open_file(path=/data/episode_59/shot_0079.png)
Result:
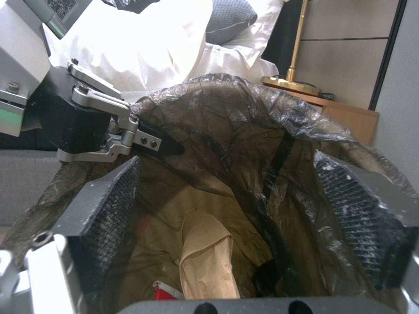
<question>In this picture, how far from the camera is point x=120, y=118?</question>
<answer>about 17.3 cm</answer>
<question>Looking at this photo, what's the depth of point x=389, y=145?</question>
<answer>about 67.3 cm</answer>
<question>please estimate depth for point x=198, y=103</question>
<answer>about 19.8 cm</answer>
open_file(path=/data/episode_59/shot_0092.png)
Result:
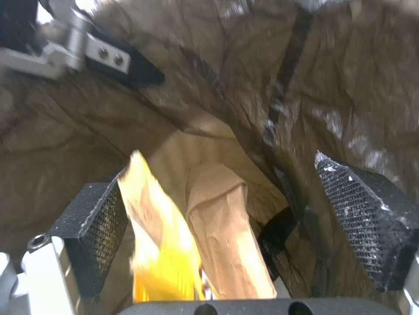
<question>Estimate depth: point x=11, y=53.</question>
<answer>about 10.9 cm</answer>
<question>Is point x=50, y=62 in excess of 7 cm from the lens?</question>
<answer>yep</answer>
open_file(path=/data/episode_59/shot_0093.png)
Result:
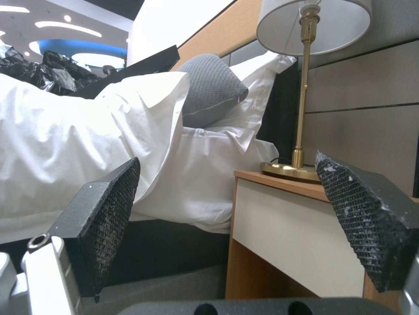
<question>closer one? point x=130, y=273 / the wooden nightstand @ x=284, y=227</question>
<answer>the wooden nightstand @ x=284, y=227</answer>
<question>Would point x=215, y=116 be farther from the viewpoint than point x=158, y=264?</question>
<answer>yep</answer>
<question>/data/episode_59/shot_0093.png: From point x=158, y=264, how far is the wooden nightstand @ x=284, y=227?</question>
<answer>about 35.5 cm</answer>
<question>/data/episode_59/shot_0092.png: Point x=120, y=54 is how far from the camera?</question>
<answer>about 15.2 cm</answer>
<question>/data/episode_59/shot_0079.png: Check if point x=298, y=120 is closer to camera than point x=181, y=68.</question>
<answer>yep</answer>
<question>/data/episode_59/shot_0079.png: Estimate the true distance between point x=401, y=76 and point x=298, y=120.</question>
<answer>about 70.8 cm</answer>
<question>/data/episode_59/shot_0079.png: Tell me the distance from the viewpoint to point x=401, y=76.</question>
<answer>about 63.4 cm</answer>
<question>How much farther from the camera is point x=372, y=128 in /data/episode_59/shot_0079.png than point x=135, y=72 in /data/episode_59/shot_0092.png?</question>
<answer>53.7 cm</answer>
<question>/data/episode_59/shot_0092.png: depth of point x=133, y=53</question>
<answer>about 15.8 cm</answer>
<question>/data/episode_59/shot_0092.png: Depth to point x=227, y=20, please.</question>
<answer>about 16.3 cm</answer>
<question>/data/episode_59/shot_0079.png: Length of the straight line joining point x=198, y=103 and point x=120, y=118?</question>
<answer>about 6.9 cm</answer>
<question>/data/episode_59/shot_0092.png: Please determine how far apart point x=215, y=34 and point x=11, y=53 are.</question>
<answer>about 12.7 cm</answer>
